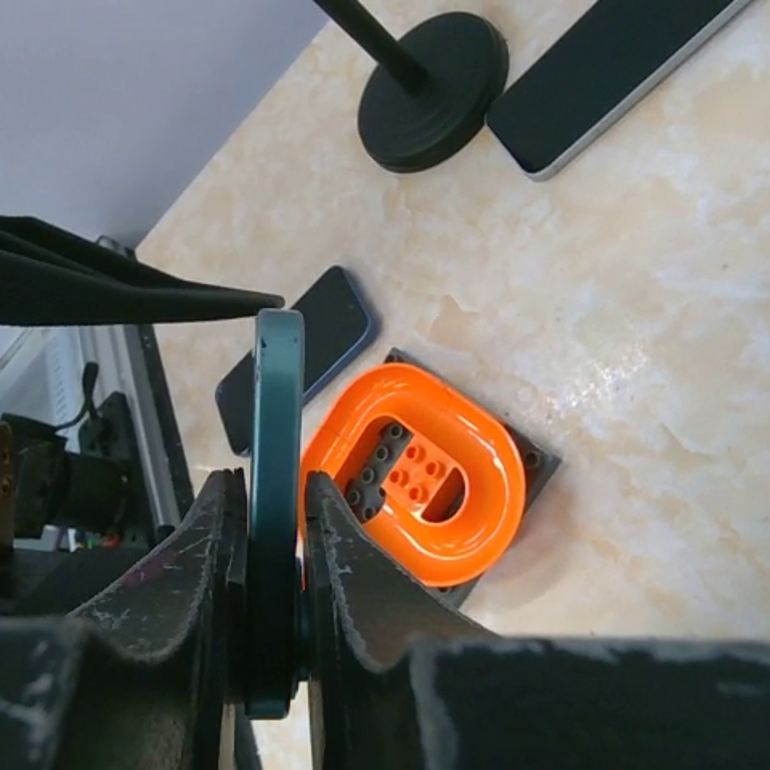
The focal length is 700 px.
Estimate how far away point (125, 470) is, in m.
0.588
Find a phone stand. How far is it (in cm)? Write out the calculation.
Position in the image: (437, 81)
Edges: (366, 86), (504, 41)
Apparent size = sqrt((504 - 366)^2 + (86 - 41)^2) = 145 px
Actual size ≈ 10.0 cm
Distance from the camera = focal length * actual size / apparent size = 700 * 10.0 / 145 = 48.3 cm
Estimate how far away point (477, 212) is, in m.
0.427
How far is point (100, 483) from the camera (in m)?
0.562
